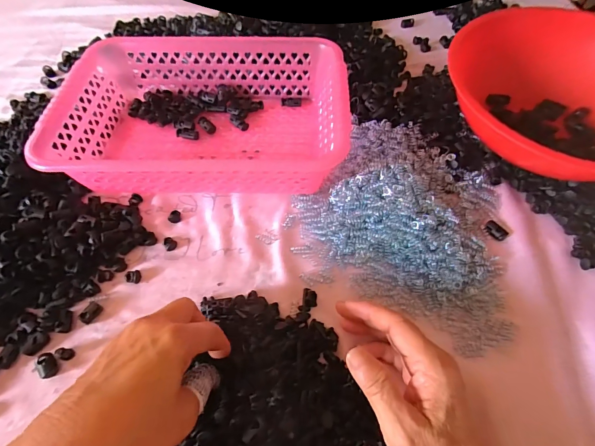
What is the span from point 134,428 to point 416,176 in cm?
31.7

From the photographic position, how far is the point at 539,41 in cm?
42.4

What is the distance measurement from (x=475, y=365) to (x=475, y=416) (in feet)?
0.130

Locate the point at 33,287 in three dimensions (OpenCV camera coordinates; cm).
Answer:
(-24.6, 6.0, 32.3)

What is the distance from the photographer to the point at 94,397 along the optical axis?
0.186 metres

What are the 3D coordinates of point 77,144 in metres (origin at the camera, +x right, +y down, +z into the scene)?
(-0.240, -0.085, 0.376)

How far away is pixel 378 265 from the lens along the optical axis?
33.9cm

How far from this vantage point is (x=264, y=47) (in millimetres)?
430

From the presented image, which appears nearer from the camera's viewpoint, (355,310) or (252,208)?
(355,310)

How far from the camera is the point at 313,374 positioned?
28.4 centimetres

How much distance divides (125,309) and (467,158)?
0.402m

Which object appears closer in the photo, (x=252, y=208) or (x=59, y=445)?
(x=59, y=445)

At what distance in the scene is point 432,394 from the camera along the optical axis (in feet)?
0.738

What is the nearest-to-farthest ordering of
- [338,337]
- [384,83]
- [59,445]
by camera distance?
[59,445], [338,337], [384,83]

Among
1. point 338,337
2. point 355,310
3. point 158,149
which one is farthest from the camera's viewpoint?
point 158,149

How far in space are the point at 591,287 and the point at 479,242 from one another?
0.353 ft

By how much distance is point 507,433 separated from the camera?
0.271 m

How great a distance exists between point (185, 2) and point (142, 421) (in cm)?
63.9

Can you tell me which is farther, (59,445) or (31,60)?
(31,60)

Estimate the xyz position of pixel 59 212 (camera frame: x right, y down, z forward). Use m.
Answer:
(-0.239, -0.011, 0.347)

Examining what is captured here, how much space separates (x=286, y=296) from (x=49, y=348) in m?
0.215

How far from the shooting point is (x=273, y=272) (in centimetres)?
34.2

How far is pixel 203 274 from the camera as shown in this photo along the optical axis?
345 millimetres
